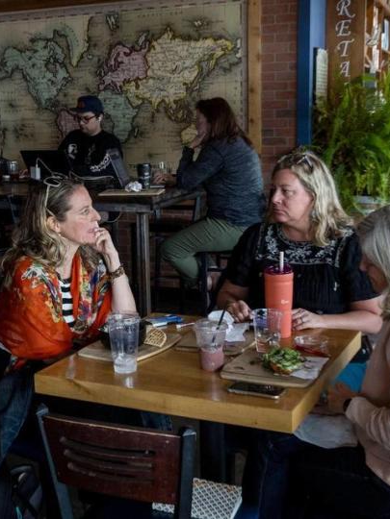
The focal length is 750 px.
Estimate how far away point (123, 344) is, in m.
1.985
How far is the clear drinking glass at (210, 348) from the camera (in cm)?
196.6
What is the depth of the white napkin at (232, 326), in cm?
229.3
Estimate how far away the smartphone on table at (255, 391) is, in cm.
177.4
